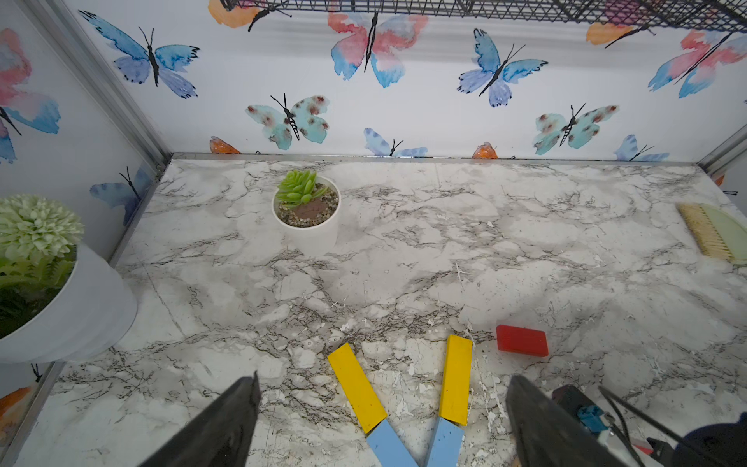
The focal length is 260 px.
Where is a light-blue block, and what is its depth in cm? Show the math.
Pixel: (444, 448)
Opposite edges: (431, 441), (460, 448)
Apparent size = sqrt((460 - 431)^2 + (448 - 441)^2) = 30 px
Actual size ≈ 3.1 cm
Depth = focal length * actual size / apparent size = 260 * 3.1 / 30 = 26.9 cm
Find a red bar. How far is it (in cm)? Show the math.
Pixel: (517, 339)
Opposite edges: (497, 336), (547, 345)
Apparent size = sqrt((547 - 497)^2 + (345 - 336)^2) = 51 px
Actual size ≈ 6.7 cm
Depth = focal length * actual size / apparent size = 260 * 6.7 / 51 = 34.2 cm
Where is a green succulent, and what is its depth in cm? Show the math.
Pixel: (297, 192)
Opposite edges: (280, 202), (316, 175)
Apparent size = sqrt((316 - 280)^2 + (202 - 175)^2) = 45 px
Actual size ≈ 5.7 cm
Depth = focal length * actual size / apparent size = 260 * 5.7 / 45 = 32.9 cm
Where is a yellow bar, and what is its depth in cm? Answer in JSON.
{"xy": [369, 411], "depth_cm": 29.9}
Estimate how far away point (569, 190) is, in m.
0.519
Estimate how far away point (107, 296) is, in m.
0.301
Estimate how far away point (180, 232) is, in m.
0.417
